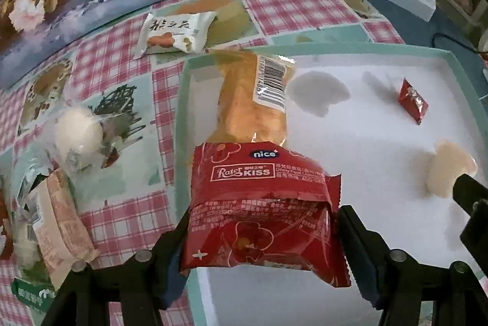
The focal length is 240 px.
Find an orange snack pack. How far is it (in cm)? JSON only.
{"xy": [252, 99], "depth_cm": 14.4}
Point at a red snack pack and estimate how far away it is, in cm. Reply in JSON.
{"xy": [263, 211], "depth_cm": 8.7}
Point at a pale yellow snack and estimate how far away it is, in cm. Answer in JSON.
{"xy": [448, 169], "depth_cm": 14.5}
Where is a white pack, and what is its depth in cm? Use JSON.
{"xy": [175, 32], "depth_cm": 21.0}
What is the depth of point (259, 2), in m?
0.26
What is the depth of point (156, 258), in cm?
7.2
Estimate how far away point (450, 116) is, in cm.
19.7
